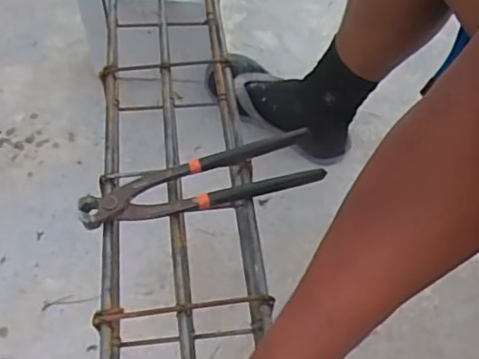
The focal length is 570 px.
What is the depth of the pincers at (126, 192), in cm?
53.1
